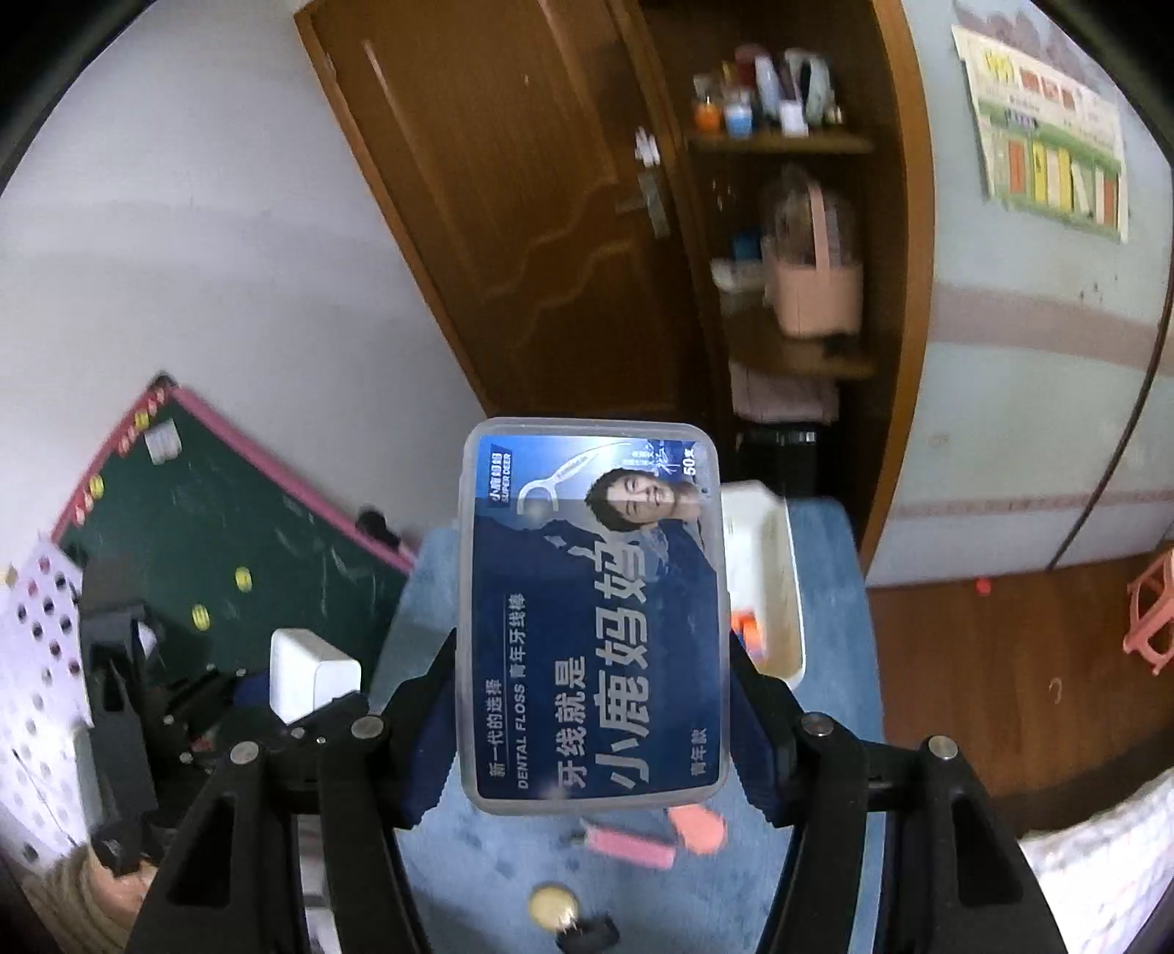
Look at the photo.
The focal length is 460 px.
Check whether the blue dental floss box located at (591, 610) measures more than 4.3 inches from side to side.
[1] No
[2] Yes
[1] No
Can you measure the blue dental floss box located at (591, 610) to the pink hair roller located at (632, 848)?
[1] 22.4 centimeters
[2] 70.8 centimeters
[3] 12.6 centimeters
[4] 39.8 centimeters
[4] 39.8 centimeters
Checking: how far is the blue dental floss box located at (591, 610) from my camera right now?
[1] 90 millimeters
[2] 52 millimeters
[1] 90 millimeters
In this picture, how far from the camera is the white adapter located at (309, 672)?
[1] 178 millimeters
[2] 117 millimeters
[1] 178 millimeters
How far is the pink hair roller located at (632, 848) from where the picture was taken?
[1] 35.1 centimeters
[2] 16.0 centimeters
[1] 35.1 centimeters
